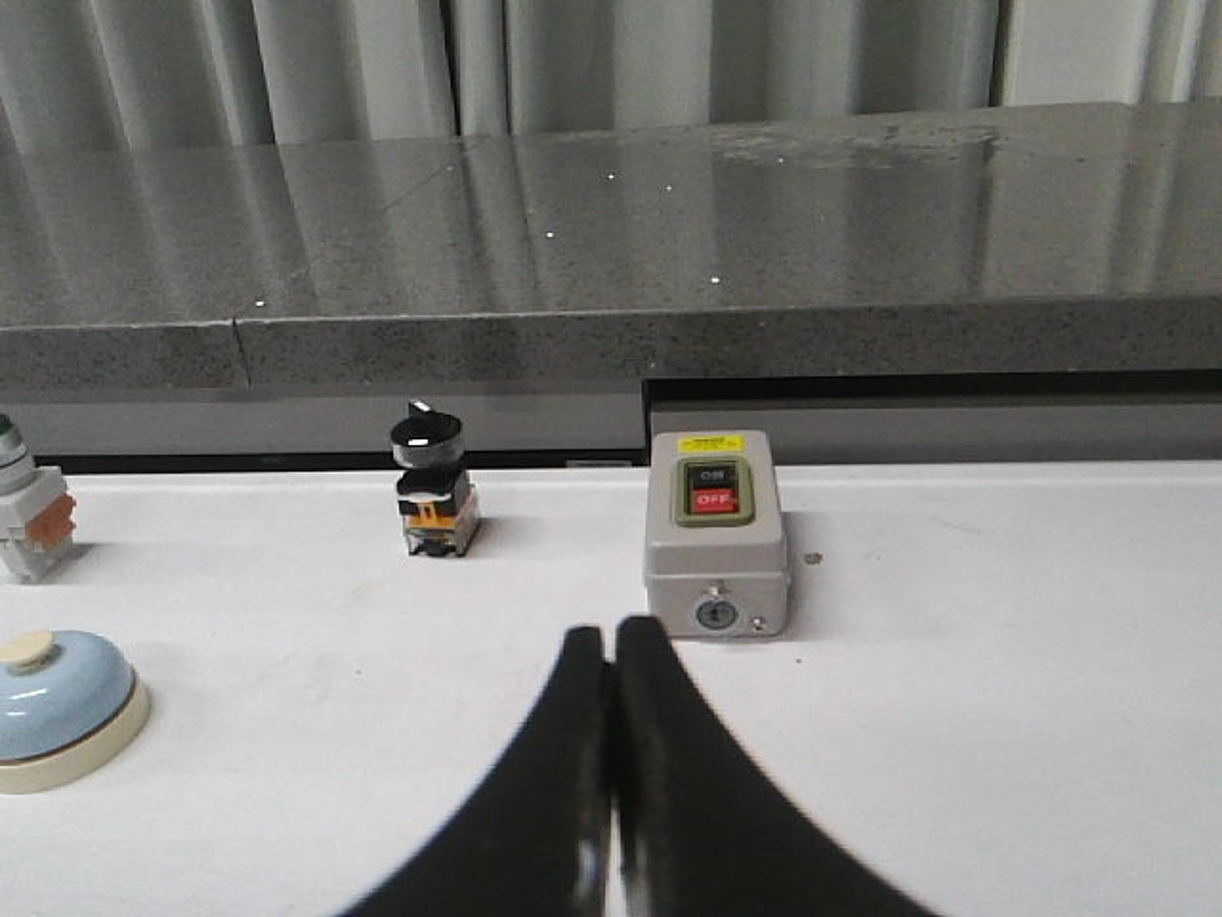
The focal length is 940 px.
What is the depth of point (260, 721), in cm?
37.4
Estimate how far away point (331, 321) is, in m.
0.512
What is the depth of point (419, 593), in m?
0.444
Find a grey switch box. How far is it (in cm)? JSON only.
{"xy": [715, 533], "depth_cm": 38.2}
